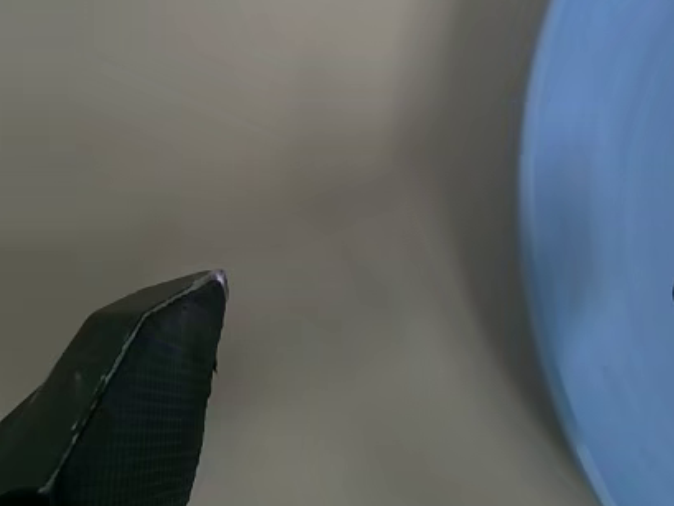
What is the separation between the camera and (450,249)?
127mm

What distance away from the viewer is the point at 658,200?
0.124 meters

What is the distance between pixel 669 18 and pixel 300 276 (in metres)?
0.090

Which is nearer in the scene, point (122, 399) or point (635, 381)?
point (122, 399)

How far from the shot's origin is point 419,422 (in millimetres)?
125

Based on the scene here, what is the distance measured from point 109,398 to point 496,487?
0.082 m

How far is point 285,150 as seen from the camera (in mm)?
128

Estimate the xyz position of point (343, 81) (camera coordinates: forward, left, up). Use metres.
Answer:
(0.128, -0.001, 0.034)

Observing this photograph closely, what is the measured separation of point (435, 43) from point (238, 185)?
4.8cm

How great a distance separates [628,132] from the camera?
0.123 metres

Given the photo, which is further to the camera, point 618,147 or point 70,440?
point 618,147

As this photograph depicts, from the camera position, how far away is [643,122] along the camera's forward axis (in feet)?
0.405

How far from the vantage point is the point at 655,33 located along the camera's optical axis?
0.124 metres

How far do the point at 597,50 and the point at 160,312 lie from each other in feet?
0.313

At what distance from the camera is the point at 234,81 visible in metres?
0.128

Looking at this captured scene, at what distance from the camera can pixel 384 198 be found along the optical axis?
0.127 metres

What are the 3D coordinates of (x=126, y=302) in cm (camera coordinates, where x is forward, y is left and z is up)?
(8.5, 2.6, -0.6)

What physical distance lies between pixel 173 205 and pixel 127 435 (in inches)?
2.51

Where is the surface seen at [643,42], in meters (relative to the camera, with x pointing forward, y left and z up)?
(0.123, -0.061, 0.042)
